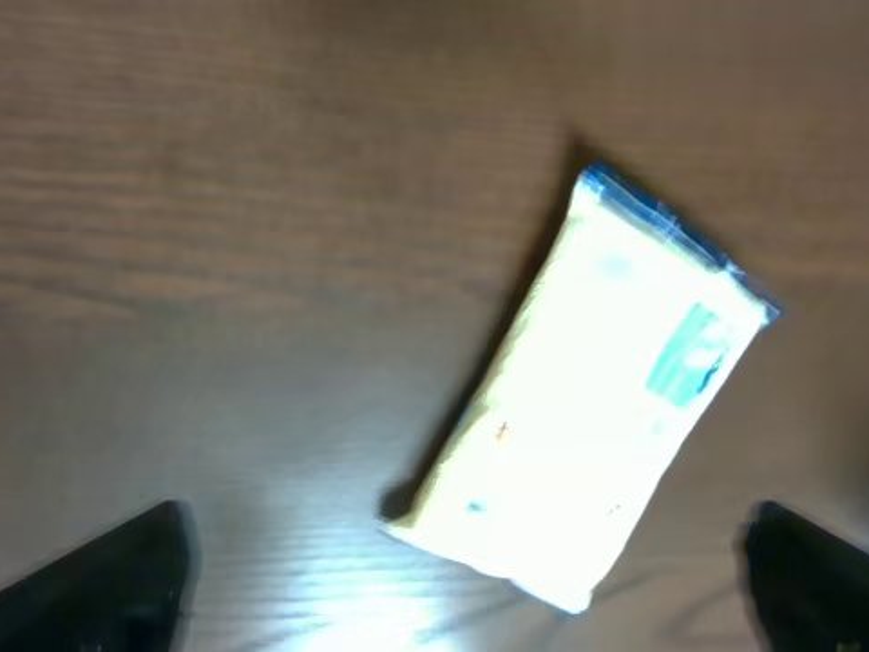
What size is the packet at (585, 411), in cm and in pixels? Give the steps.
Physical span ≈ 21.5 cm
Edge pixels: (495, 575), (687, 228)
Apparent span = √((687 - 495)² + (575 - 228)²) = 397 px
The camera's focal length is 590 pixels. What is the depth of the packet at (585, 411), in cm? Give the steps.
Distance = focal length × physical span / apparent span = 590 × 21.5 / 397 = 32.0 cm
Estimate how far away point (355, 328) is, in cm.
31.5
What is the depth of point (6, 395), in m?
0.283
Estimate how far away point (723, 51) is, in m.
0.339
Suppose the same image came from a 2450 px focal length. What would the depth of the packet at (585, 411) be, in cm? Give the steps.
Distance = focal length × physical span / apparent span = 2450 × 21.5 / 397 = 132.7 cm
